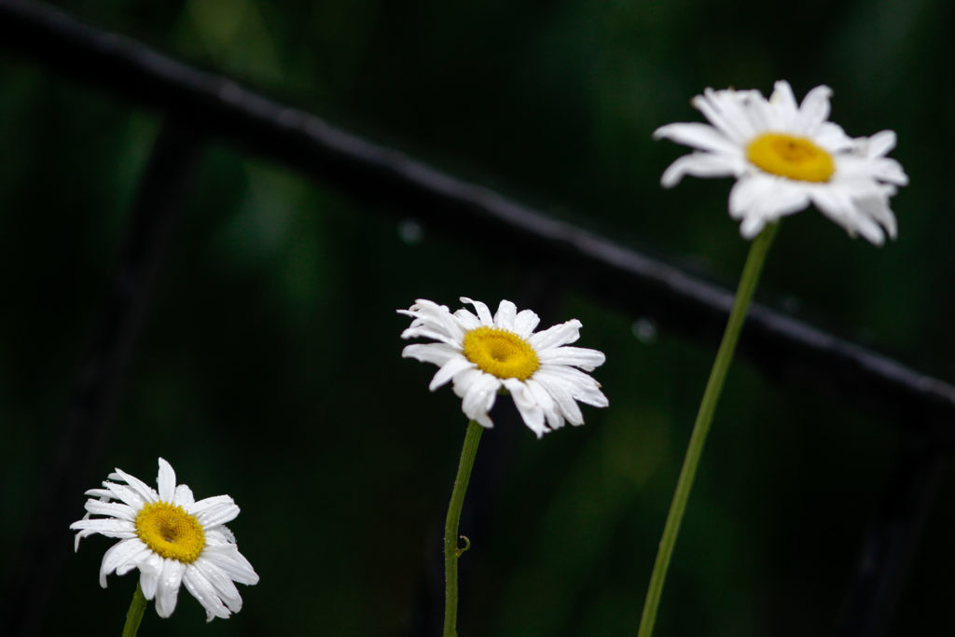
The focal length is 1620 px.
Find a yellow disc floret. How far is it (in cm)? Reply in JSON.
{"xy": [791, 158], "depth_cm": 32.0}
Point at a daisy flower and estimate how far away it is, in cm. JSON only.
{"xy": [789, 159], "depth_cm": 31.9}
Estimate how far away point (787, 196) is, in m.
0.300
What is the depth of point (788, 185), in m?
0.306
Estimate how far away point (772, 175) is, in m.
0.309
